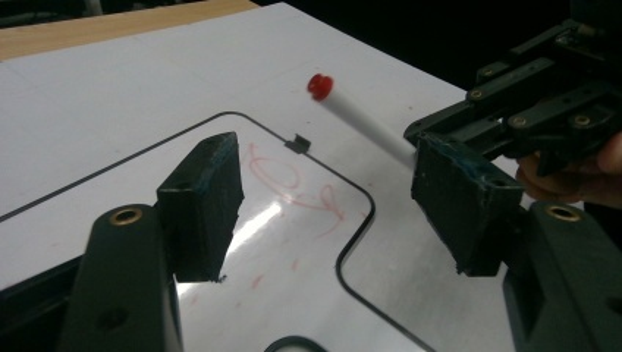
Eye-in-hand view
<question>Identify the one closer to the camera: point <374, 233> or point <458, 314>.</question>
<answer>point <458, 314></answer>
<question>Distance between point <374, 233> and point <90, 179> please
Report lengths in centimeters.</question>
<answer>20</answer>
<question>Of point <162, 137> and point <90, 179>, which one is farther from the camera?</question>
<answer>point <162, 137></answer>
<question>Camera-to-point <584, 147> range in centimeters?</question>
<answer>14</answer>
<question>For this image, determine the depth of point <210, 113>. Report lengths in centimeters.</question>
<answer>29</answer>
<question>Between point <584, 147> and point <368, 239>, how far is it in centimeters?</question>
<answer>13</answer>
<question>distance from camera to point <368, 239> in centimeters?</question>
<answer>23</answer>
